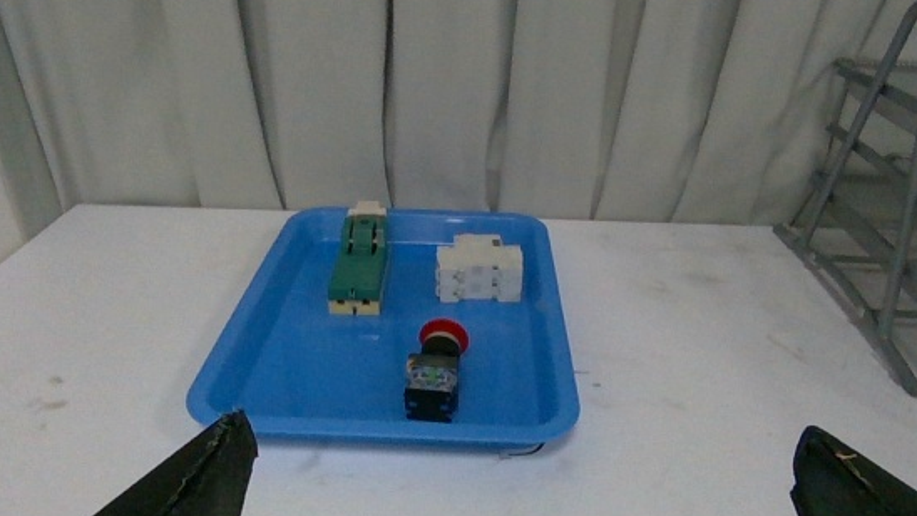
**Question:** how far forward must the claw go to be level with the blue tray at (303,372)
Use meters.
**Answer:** 0.333 metres

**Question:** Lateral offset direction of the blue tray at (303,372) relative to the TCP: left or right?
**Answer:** left

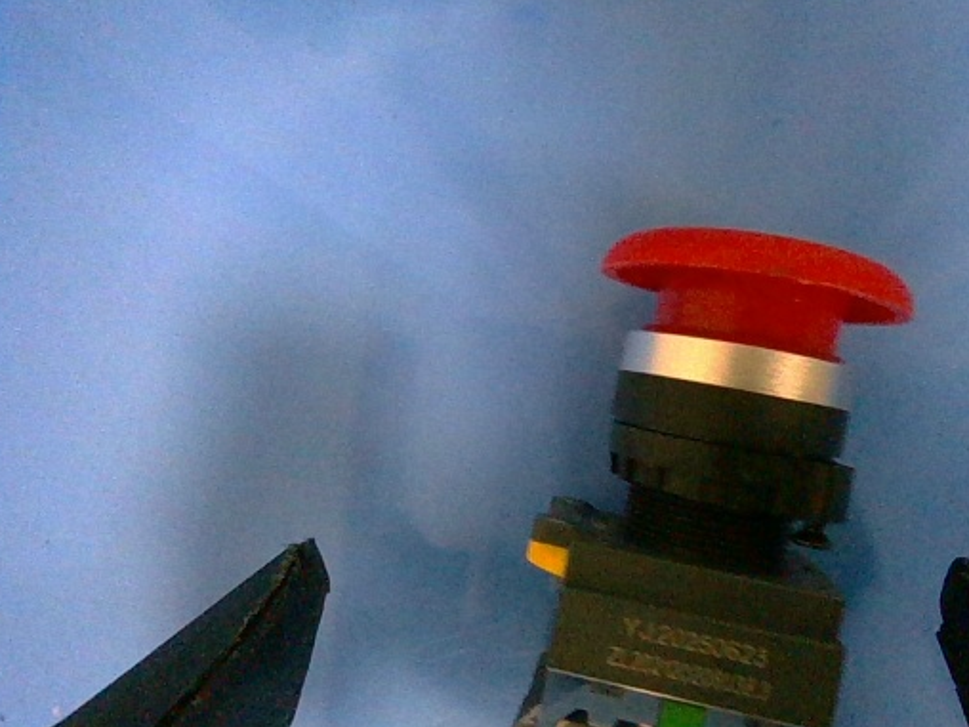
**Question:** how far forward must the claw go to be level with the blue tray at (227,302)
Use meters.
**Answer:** 0.041 metres

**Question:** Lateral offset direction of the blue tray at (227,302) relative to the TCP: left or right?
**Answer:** left

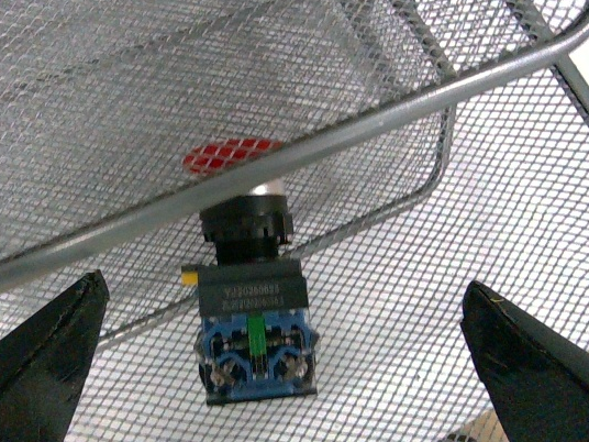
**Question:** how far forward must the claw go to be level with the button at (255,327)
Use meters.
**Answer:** 0.013 metres

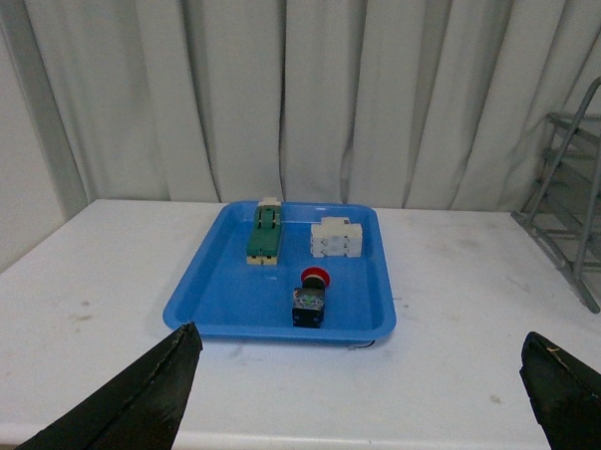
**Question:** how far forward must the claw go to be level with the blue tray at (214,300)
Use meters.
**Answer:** 0.332 metres

